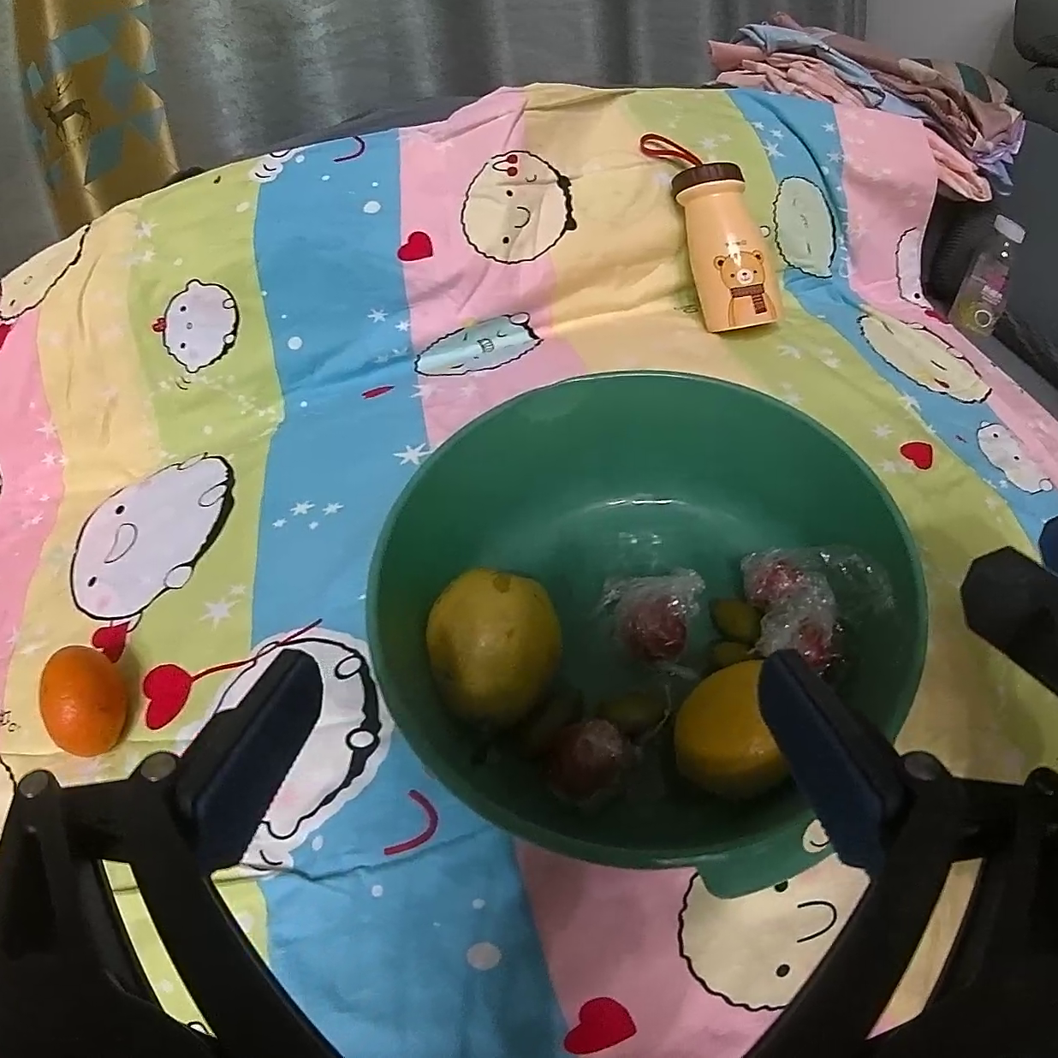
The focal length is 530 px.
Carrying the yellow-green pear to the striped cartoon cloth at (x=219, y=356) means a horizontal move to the left in the frame.
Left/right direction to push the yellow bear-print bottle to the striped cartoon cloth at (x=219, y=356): left.
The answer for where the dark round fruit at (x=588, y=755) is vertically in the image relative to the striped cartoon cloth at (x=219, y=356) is down.
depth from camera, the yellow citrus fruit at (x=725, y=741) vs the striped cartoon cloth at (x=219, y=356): closer
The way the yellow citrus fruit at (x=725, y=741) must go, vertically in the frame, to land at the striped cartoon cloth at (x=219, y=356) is up.
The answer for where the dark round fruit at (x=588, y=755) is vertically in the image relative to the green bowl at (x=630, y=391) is down.
